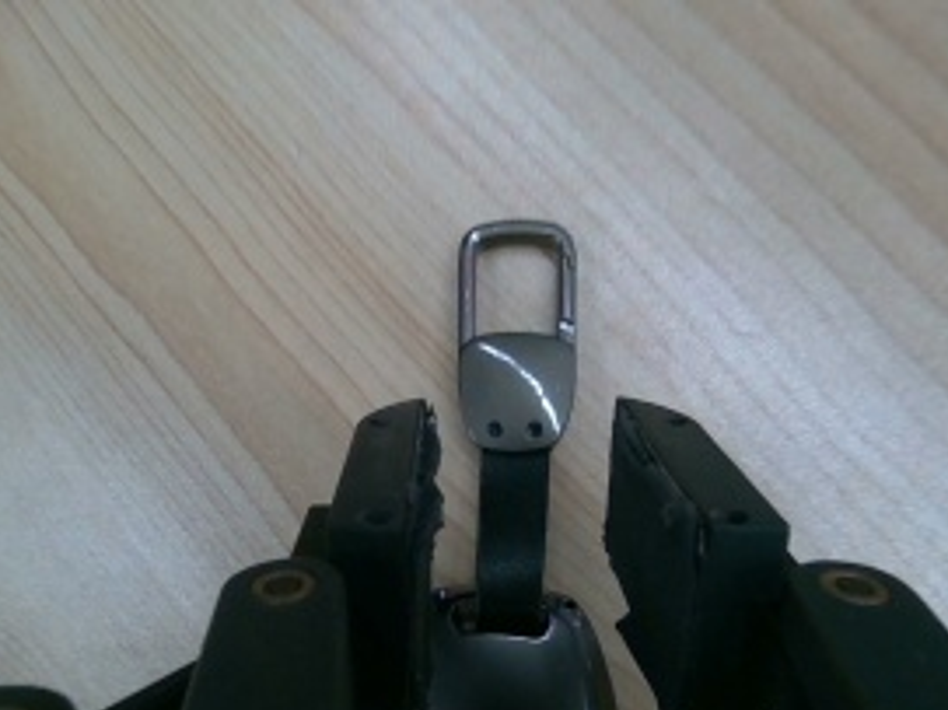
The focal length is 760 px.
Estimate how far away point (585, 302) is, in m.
0.14
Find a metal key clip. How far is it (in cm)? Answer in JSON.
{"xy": [515, 365], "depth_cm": 13.2}
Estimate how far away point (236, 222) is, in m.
0.15
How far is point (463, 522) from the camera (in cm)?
13.9
